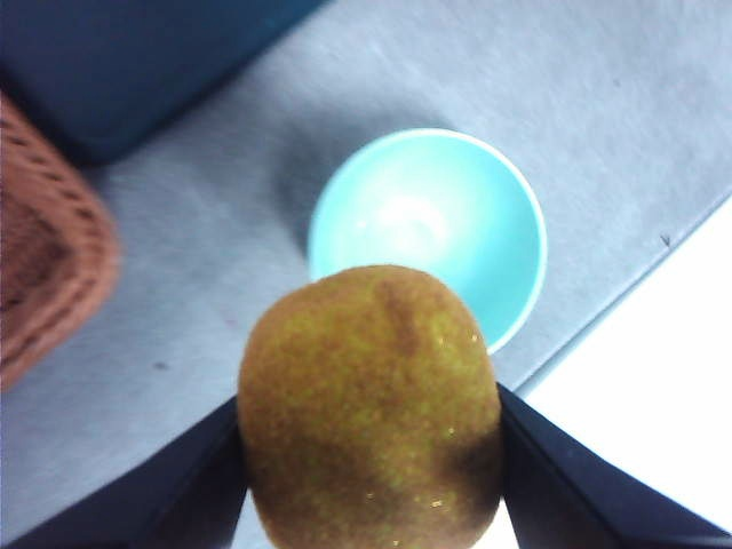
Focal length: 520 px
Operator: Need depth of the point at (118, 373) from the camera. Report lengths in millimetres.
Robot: 286 millimetres from the camera.
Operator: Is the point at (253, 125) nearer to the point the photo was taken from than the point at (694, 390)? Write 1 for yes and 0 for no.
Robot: 1
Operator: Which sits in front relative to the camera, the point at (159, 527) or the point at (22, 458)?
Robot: The point at (159, 527) is closer.
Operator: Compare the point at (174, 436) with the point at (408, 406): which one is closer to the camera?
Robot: The point at (408, 406) is closest.
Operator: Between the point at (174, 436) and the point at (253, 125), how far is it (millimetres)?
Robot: Estimated: 181 millimetres.
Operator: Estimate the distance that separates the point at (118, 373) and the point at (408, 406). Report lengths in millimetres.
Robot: Approximately 249 millimetres.
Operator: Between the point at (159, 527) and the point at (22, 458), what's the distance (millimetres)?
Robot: Best guess: 264 millimetres.
